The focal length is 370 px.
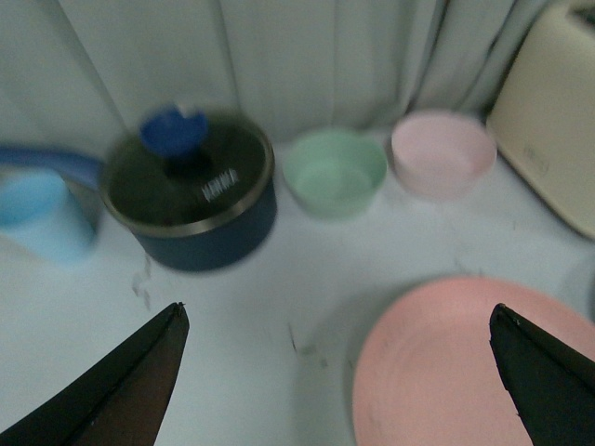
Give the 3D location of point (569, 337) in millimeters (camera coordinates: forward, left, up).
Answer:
(311, -230, -93)

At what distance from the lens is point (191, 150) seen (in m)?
0.347

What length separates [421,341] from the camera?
0.328 meters

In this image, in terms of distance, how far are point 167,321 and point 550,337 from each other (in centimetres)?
8.9

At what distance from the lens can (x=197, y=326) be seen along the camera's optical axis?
36.2cm

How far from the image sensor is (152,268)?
1.337 feet

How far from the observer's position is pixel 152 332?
0.084 m

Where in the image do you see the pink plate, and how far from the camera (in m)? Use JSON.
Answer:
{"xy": [446, 372], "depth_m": 0.314}

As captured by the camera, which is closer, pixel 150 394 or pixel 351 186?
pixel 150 394

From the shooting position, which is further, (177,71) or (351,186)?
(351,186)

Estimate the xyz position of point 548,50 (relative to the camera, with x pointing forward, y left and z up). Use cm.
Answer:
(37.8, -25.8, 18.3)

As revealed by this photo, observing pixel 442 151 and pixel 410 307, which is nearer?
pixel 410 307

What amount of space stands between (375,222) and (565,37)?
0.259 m

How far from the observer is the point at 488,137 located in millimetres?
442

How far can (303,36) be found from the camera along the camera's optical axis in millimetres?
364

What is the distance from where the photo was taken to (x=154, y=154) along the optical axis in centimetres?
37.4

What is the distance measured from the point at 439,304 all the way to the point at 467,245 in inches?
3.96

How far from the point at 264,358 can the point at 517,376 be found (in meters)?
0.276
